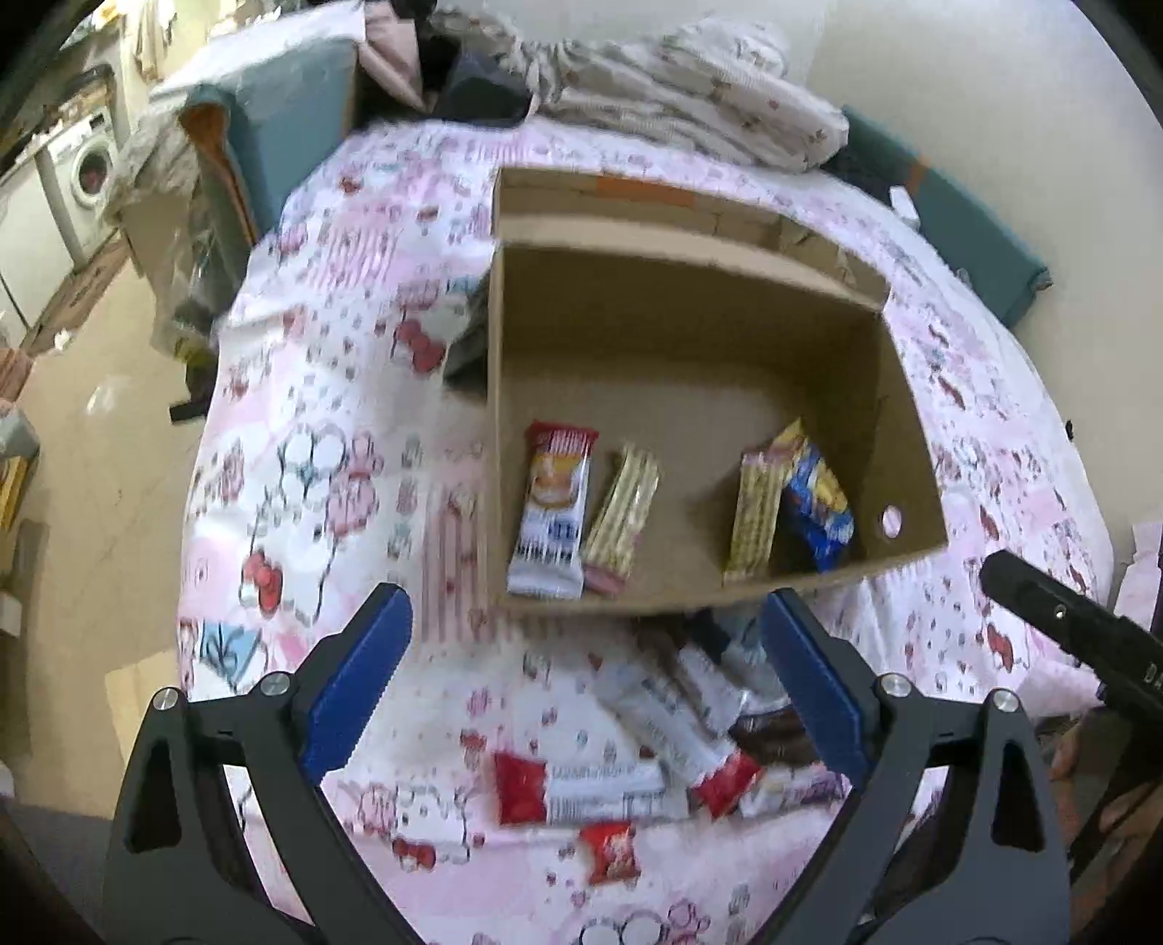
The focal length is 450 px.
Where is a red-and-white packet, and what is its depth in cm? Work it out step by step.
Location: (552, 509)
Opposite edges: (523, 508), (584, 516)
Size in pixels = √((584 − 523)² + (516 − 508)²) = 62 px
Real size ≈ 3.6 cm
Distance = focal length × real size / size in pixels = 450 × 3.6 / 62 = 26.1 cm
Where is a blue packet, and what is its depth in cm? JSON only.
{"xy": [817, 501], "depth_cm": 27.8}
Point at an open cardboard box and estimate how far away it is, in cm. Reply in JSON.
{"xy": [691, 327], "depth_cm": 29.5}
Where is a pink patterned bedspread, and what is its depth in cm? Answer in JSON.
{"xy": [327, 451], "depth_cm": 27.4}
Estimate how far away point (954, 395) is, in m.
0.455
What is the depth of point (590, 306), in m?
0.267
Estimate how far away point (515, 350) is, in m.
0.304
